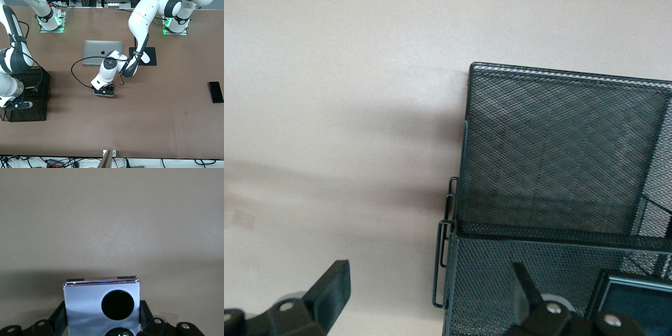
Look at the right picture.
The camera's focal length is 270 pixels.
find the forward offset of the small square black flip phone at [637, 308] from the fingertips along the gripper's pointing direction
Approx. 6.4 cm.
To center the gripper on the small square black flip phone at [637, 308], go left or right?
Right.
